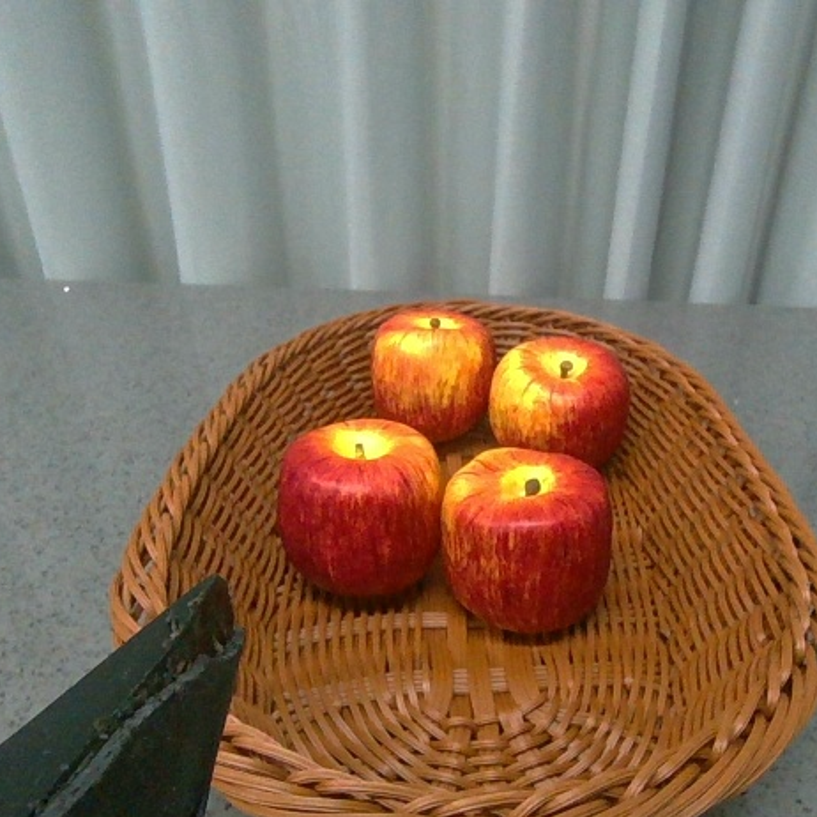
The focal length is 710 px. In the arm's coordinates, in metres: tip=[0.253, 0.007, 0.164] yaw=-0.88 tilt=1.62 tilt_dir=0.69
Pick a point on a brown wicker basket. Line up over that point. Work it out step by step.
Brown wicker basket: at (736, 710)
Going straight down, the gripper lands: below the image
Error right in the image ≈ 0.066 m
Error up in the image ≈ 0.047 m
Image right, in the arm's axes = (cos(yaw), sin(yaw)) = (cos(-0.88), sin(-0.88)) = (0.637, -0.771)
Image up, in the arm's axes = (-sin(yaw), cos(yaw)) = (0.771, 0.637)
Move = error right × image right + error up × image up = 0.066 × (0.637, -0.771) + 0.047 × (0.771, 0.637) = (0.078, -0.021) m
New position = tip + move = (0.253, 0.007) + (0.078, -0.021) = (0.331, -0.014) m
Distance to move = √(0.078² + (-0.021)²) = 0.081 m
Lined up to begin with (within 0.02 m)? 0.081 ≥ 0.02, so no
